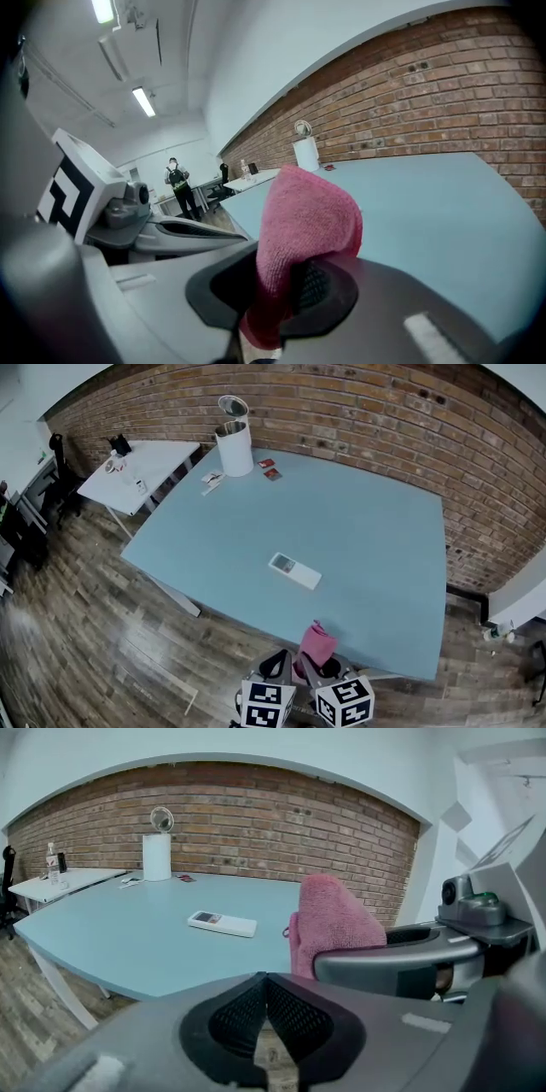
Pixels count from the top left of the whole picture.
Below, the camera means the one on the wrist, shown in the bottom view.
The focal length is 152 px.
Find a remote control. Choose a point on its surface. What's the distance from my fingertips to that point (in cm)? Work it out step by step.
Where the fingertips would meet: pixel (274, 968), depth ~ 11.0 cm
Remote control: pixel (222, 924), depth ~ 33.0 cm
Ahead = object depth - fingertip depth = 33.0 - 11.0 = 22.0 cm
Right of the fingertips ~ -10.1 cm
Down from the fingertips ~ 0.5 cm
Straight-line distance = sqrt(ahead**2 + right**2 + down**2) = sqrt(22.0**2 + (-10.1)**2 + 0.5**2) = 24.2 cm
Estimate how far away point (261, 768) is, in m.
0.718
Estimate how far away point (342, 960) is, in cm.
8.1
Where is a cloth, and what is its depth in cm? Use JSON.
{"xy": [333, 924], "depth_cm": 10.2}
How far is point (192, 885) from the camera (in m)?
0.627
